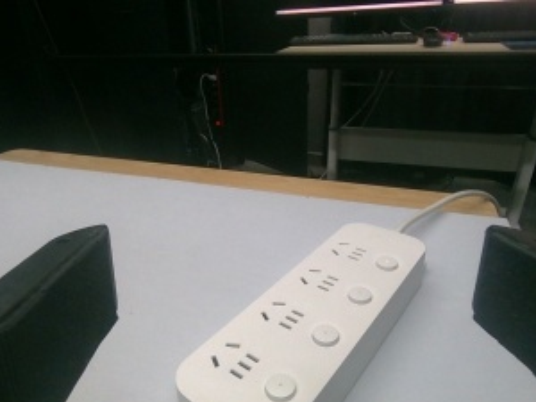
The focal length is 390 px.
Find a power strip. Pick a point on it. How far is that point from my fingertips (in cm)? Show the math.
Where the fingertips would meet: pixel (280, 236), depth ≈ 11.2 cm
Power strip: pixel (270, 376), depth ≈ 18.9 cm
Ahead = object depth − fingertip depth = 18.9 − 11.2 = 7.7 cm
Right of the fingertips ≈ 0.1 cm
Down from the fingertips ≈ 7.3 cm
Straight-line distance = √(ahead² + right² + down²) = √(7.7² + 0.1² + 7.3²) = 10.6 cm
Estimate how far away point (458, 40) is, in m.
1.285
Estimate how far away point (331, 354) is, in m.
0.202
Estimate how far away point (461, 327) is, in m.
0.254
